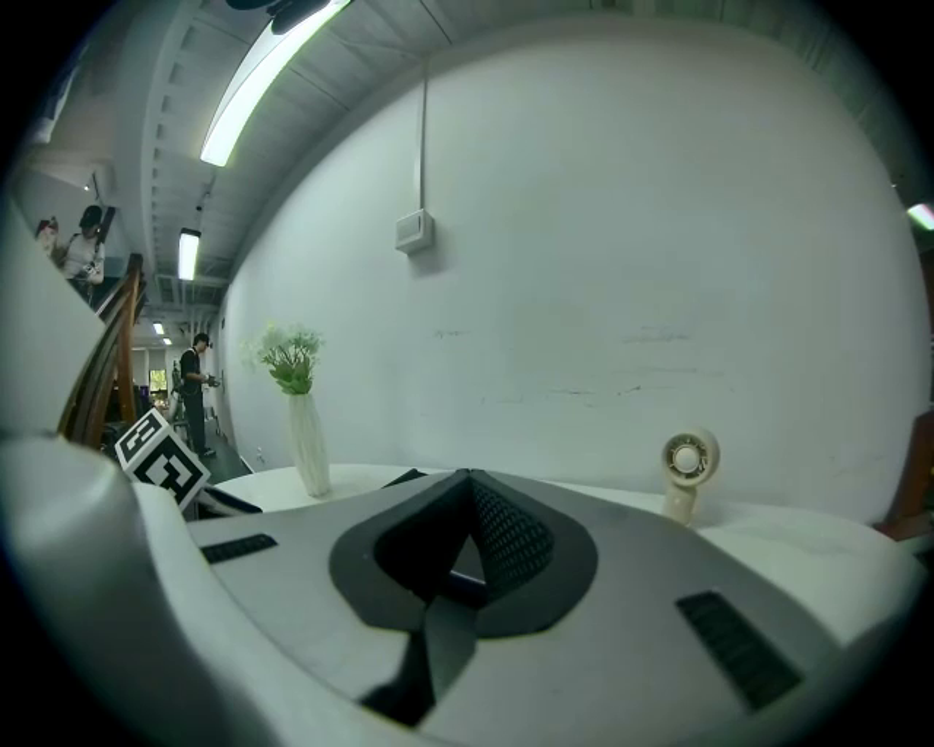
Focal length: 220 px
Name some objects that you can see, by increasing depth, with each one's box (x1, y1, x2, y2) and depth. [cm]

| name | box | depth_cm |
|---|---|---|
| white flower bouquet | [244, 324, 324, 395] | 34.5 |
| white vase | [287, 392, 331, 498] | 36.0 |

